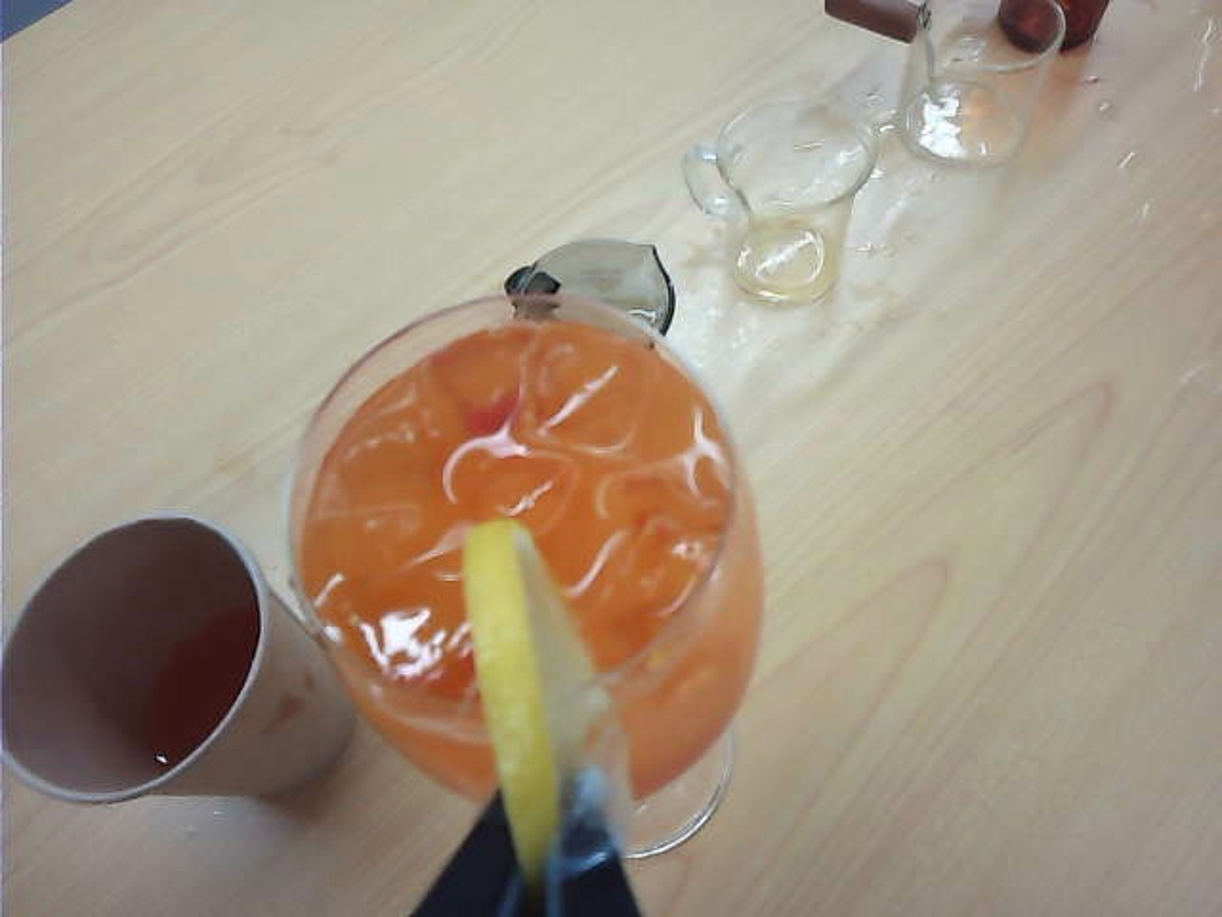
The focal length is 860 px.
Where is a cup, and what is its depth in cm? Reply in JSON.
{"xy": [159, 673], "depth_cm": 28.3}
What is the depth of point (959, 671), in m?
0.299
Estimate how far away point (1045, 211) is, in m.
0.387
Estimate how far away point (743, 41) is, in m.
0.455
